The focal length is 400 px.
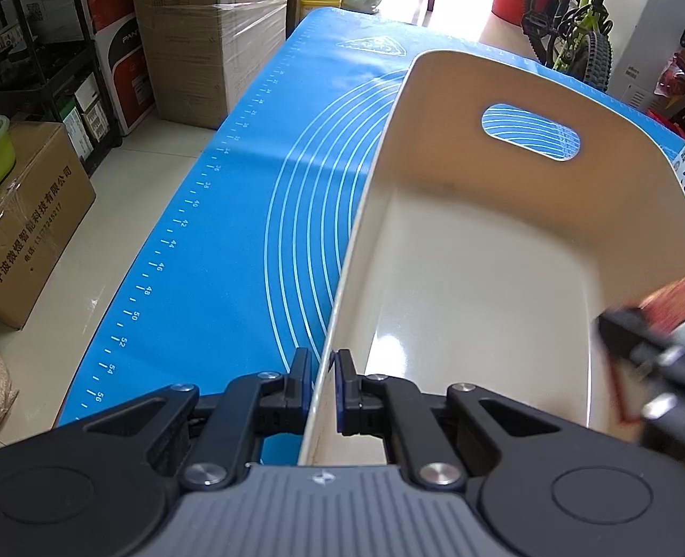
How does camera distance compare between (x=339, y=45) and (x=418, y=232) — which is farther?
(x=339, y=45)

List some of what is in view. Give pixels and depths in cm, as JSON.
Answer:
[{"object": "green bicycle", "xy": [575, 15], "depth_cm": 71.6}, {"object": "oval handle cut-out", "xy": [530, 132], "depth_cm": 37.7}]

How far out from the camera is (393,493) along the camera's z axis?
2.19 inches

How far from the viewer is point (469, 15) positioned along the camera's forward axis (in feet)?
5.298

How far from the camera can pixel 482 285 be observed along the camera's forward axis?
0.878 feet

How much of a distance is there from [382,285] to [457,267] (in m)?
0.058

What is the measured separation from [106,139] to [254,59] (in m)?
0.445

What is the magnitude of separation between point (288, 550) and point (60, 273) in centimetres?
89.6

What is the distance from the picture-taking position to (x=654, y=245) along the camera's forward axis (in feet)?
0.678

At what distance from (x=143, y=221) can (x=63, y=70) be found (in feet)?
1.312

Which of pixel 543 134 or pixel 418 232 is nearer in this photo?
pixel 418 232

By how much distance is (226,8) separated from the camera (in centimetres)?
67.7

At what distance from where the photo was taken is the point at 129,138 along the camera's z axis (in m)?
0.930

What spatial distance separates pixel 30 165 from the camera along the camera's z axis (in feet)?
1.860

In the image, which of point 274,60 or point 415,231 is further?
point 274,60

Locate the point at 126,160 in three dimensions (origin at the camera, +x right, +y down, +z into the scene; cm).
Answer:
(-55.6, -30.2, 89.0)

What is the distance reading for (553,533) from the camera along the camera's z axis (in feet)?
0.140

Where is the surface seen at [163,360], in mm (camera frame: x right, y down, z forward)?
(-106, 50, 217)
